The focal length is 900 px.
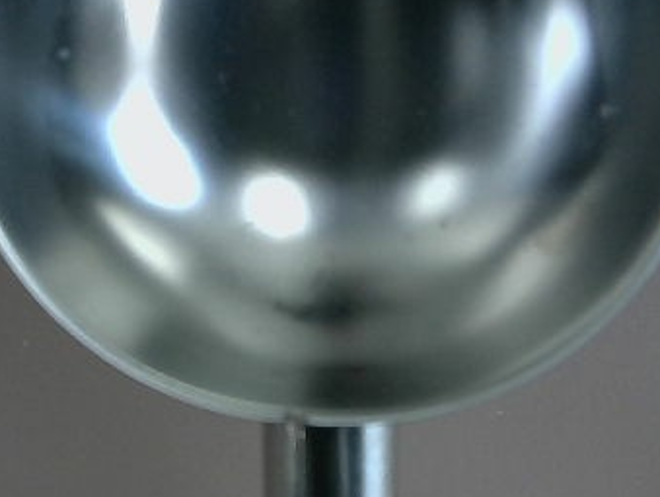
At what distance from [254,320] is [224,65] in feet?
0.113

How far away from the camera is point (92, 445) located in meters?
0.280

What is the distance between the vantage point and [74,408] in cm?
27.6

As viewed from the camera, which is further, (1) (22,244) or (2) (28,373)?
(2) (28,373)

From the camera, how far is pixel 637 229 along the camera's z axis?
0.126 m

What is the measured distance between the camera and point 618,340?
29.4 centimetres

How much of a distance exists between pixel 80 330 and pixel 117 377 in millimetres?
171

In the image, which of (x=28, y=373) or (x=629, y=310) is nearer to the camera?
(x=28, y=373)

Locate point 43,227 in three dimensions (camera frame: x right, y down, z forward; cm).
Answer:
(-3.7, -0.3, 11.4)

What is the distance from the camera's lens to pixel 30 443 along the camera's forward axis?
277 millimetres

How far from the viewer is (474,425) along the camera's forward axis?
0.969 ft

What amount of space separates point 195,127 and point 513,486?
0.721 ft

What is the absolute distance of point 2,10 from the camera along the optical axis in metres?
0.113

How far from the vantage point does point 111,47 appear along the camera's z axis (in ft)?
0.387

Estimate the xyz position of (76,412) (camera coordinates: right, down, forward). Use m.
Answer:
(-0.079, 0.052, 0.277)

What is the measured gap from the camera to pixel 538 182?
0.409 feet

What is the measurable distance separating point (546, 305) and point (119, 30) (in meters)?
0.067

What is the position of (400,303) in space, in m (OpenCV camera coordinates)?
(0.009, 0.007, 0.121)

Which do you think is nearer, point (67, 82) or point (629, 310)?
point (67, 82)

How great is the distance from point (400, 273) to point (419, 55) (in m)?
0.030

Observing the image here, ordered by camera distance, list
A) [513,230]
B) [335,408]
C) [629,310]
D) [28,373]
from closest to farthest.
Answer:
[335,408], [513,230], [28,373], [629,310]

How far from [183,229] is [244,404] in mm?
26

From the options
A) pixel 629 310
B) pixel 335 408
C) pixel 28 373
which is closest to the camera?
pixel 335 408
